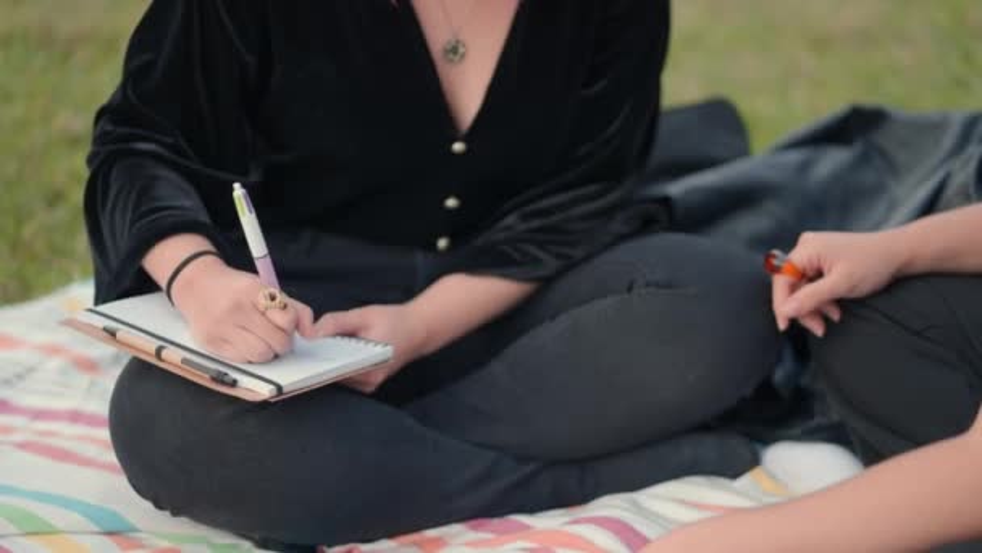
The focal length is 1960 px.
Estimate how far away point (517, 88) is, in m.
1.384
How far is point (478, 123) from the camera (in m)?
1.373
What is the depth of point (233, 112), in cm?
132.6
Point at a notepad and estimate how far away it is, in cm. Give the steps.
Pixel: (244, 377)
Edge pixels: (67, 322), (390, 358)
Size in the image = √((390 - 67)² + (358 - 322)²) = 325 px
Physical size ≈ 20.0 cm
Depth = focal length · physical size / size in the image = 1960 · 20.0 / 325 = 120.6 cm
